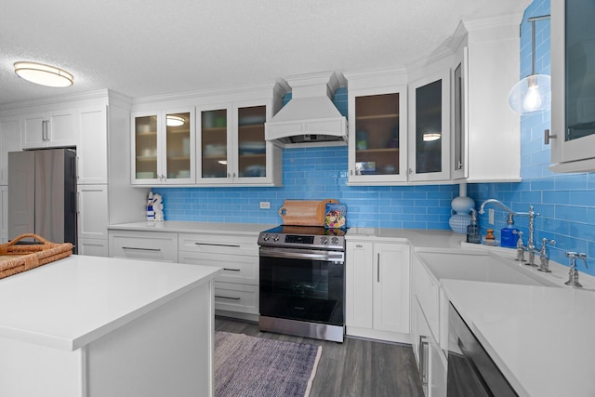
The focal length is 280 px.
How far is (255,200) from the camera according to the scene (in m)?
3.37

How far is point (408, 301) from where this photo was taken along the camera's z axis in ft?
7.63

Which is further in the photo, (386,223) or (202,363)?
(386,223)

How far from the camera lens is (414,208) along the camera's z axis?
288 centimetres

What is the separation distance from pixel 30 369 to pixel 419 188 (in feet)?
9.62

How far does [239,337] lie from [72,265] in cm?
159

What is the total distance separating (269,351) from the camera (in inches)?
91.2

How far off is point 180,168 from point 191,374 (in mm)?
2517

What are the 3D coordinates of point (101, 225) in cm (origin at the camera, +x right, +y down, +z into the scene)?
(-225, 31, 324)

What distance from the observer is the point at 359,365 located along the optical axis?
213cm

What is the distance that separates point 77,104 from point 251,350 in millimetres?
3379

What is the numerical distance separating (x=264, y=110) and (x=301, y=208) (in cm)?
112

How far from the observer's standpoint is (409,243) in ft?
7.39

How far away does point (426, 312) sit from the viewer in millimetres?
1674

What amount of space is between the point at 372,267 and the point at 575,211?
1.38 metres

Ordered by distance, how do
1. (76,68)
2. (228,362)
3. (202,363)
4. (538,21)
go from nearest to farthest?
(202,363) < (538,21) < (228,362) < (76,68)

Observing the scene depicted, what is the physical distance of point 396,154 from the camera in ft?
8.59

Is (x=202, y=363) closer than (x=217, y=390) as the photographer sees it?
Yes

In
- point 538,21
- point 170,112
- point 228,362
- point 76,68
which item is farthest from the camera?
point 170,112

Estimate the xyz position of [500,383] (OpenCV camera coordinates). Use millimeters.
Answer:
(424, 387, 588)

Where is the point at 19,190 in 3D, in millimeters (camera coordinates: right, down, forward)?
(-3347, -101, 3396)

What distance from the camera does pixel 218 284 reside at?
2.90 metres

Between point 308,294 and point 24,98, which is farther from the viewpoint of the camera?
point 24,98
